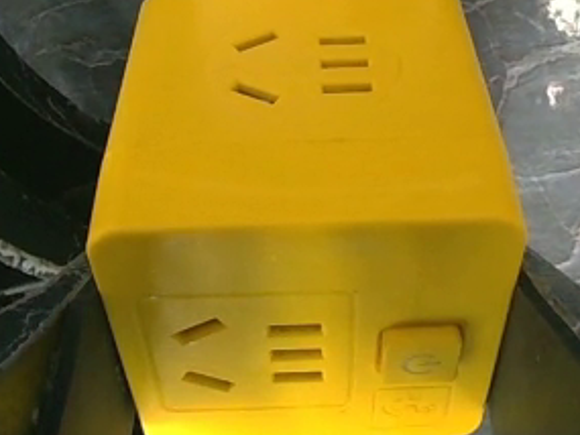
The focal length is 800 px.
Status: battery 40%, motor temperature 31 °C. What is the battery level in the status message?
The battery level is 40%.

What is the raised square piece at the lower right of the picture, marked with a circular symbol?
It is a power button.

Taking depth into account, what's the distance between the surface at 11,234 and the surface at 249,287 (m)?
0.07

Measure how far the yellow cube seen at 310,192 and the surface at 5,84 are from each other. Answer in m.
0.11

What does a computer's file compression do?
It encodes data in a more compact form so that a file takes up less storage space.

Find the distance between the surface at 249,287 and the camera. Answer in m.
0.11

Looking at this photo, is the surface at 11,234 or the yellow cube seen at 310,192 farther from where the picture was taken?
surface at 11,234

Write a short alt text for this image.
A close-up of a yellow block-shaped power socket in front of a dark, marble-like surface with pale veins.

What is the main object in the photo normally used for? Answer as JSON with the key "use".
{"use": "plugging in electrical devices to give them power"}

